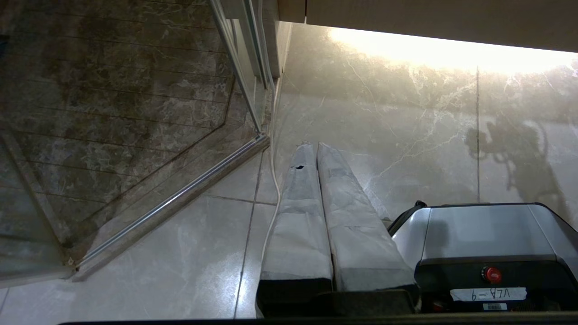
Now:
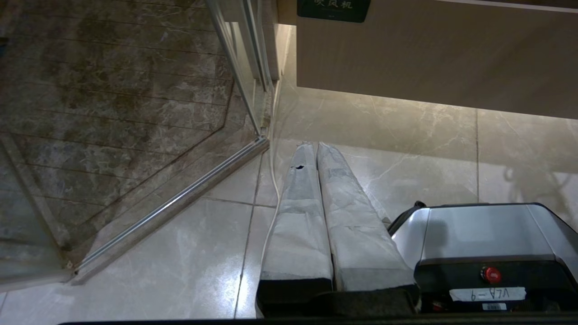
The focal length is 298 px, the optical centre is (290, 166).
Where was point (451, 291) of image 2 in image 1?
[452, 291]
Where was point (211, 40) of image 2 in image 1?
[212, 38]
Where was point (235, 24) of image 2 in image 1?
[235, 21]
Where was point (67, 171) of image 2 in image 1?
[68, 168]
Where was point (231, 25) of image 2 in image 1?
[232, 22]
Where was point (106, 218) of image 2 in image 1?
[107, 215]
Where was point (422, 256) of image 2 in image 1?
[423, 256]
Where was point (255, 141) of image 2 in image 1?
[256, 138]
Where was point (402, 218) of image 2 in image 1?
[403, 218]
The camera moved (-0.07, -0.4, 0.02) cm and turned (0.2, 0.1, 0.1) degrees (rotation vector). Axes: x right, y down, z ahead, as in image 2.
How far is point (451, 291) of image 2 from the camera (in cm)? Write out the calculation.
In image 1: (452, 291)
Lens distortion: small
Without the rotation = (452, 291) rotated by (-0.2, -0.1, -0.1) degrees = (452, 292)
Disparity in x = 452 - 451 = 1 px, too small to triangulate
Depth by eye ~ 51.5 cm
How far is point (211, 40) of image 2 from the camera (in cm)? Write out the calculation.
In image 1: (212, 38)
Lens distortion: small
Without the rotation = (212, 38) rotated by (-0.2, -0.1, -0.1) degrees = (211, 39)
Disparity in y = 39 - 40 = -1 px, too small to triangulate
Depth by eye ~ 92.3 cm
